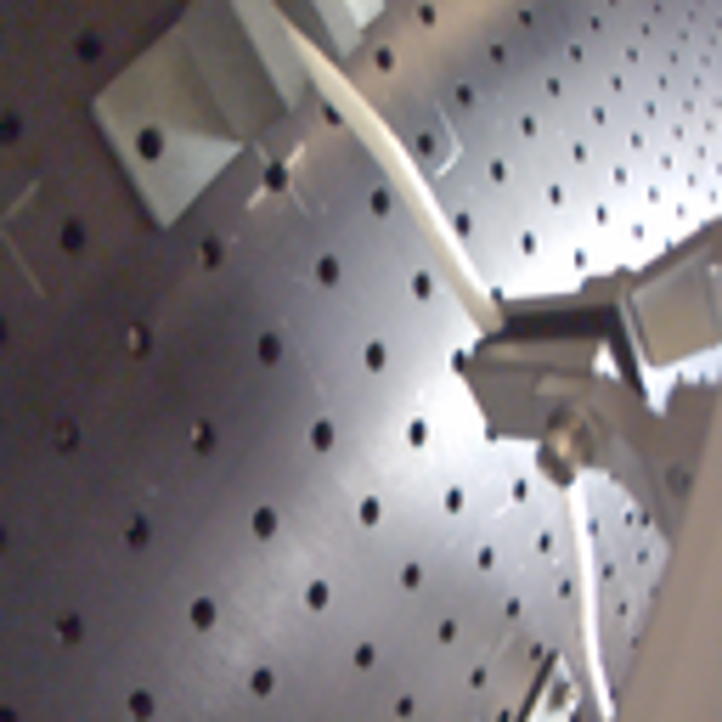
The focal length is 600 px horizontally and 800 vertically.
depth at the spot at (x=222, y=273) (cm) = 15
the spot at (x=166, y=318)/the spot at (x=369, y=425) farther from lens = spot at (x=369, y=425)
greater camera distance (the spot at (x=194, y=194), the spot at (x=420, y=561)) = spot at (x=420, y=561)
depth at the spot at (x=104, y=510) (cm) = 13
estimated depth of the spot at (x=109, y=516) (cm) = 13
